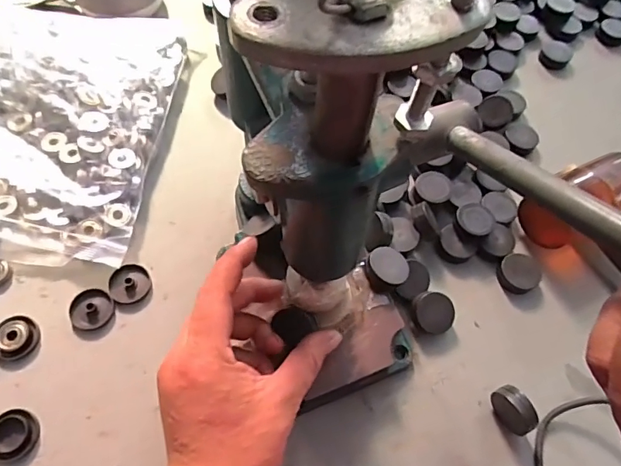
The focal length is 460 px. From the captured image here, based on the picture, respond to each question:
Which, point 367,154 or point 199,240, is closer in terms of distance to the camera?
point 367,154

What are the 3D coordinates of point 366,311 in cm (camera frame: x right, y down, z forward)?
(4.2, 6.0, 35.0)

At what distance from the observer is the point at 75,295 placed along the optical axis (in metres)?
0.37

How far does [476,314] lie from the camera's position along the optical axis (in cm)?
38.6

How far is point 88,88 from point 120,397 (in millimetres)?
275

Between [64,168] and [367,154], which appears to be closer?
[367,154]

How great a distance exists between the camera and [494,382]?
35.7cm

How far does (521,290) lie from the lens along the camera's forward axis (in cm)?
39.0

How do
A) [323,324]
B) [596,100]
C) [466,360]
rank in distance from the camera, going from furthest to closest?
1. [596,100]
2. [466,360]
3. [323,324]

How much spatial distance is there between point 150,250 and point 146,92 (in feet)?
0.51

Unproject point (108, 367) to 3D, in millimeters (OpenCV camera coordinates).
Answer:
(-154, 102, 348)

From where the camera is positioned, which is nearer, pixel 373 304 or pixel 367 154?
pixel 367 154

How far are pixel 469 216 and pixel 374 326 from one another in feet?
0.43

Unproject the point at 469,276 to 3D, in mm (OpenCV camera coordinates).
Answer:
(138, 37, 401)

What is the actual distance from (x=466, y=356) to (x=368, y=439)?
0.10 metres

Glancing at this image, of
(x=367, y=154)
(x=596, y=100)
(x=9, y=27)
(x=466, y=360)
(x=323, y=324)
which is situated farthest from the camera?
(x=596, y=100)

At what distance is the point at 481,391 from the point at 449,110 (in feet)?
0.74

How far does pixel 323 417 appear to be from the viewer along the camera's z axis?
0.34 m

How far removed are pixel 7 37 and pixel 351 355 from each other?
0.44 meters

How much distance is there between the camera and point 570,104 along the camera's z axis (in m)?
0.50

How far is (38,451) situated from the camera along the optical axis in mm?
317

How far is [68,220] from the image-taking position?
386mm

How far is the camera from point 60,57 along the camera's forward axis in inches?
16.97
